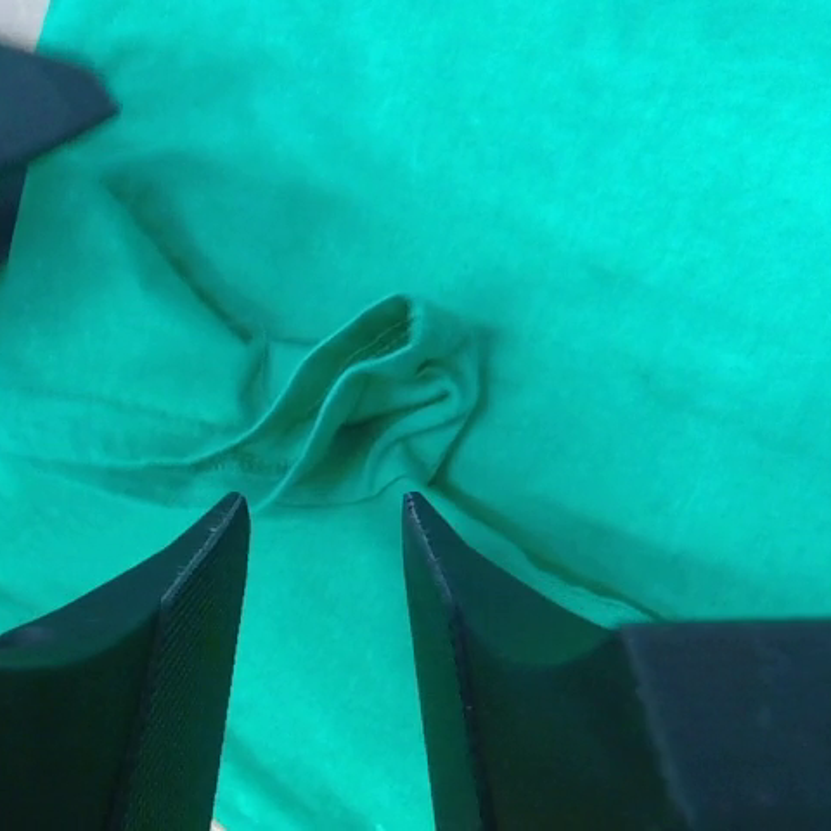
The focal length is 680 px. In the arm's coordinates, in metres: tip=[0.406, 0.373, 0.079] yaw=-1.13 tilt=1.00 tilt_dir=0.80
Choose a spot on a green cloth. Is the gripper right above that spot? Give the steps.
Green cloth: pixel (542, 264)
Where the gripper would land: (410, 493)
Gap right in the picture ≈ 0.036 m
Gap up in the picture ≈ 0.062 m
Picture right, in the arm's axes = (cos(yaw), sin(yaw)) = (cos(-1.13), sin(-1.13)) = (0.427, -0.904)
Picture up, in the arm's axes = (-sin(yaw), cos(yaw)) = (0.904, 0.427)
Move = gap right × picture right + gap up × picture up = 0.036 × (0.427, -0.904) + 0.062 × (0.904, 0.427) = (0.071, -0.006) m
Target = tip + move = (0.406, 0.373) + (0.071, -0.006) = (0.477, 0.367) m
Length of the move = √(0.071² + (-0.006)²) = 0.071 m
Lined up (within 0.02 m)? 0.071 ≥ 0.02, so no
